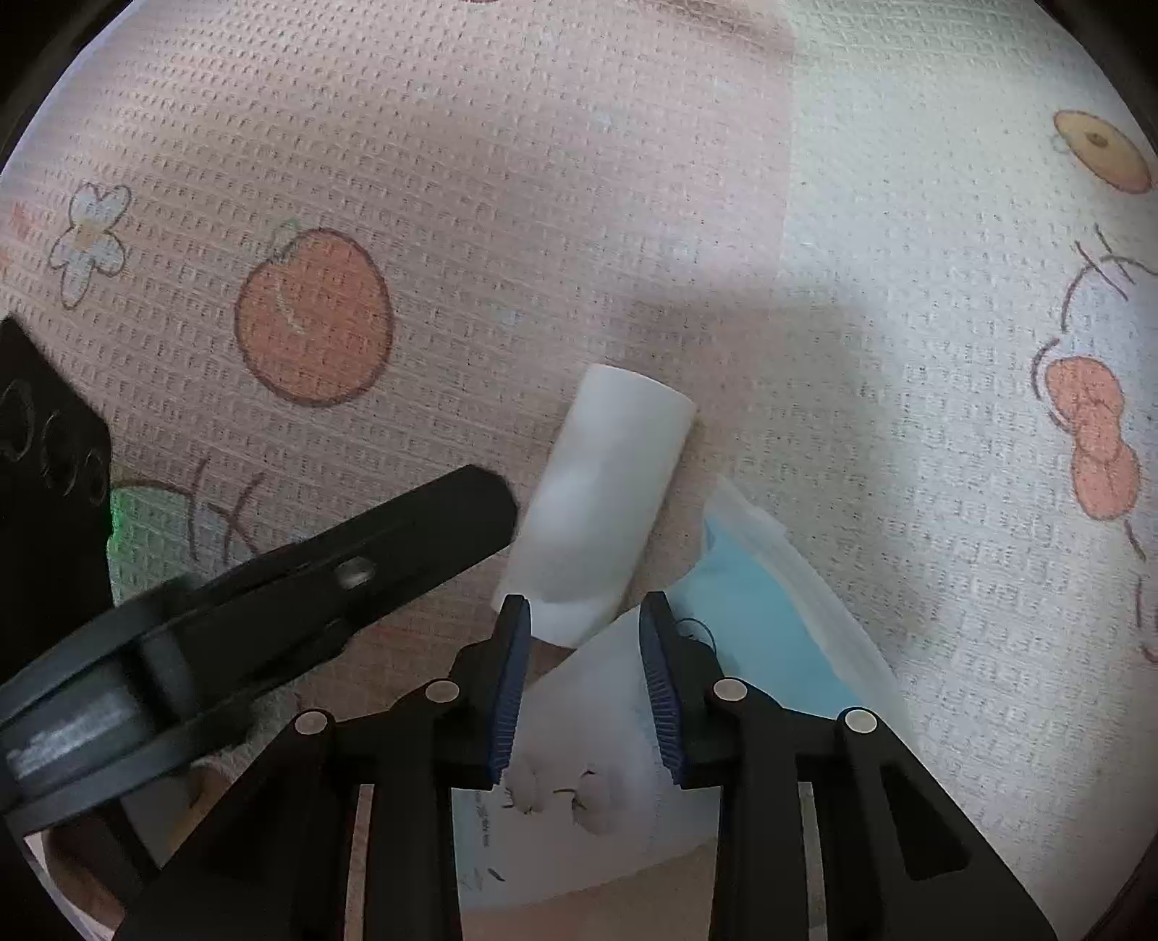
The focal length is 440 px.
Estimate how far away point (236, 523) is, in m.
0.145
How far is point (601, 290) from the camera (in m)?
0.189
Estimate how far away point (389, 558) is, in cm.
9.2
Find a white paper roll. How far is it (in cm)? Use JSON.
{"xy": [601, 491], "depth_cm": 16.8}
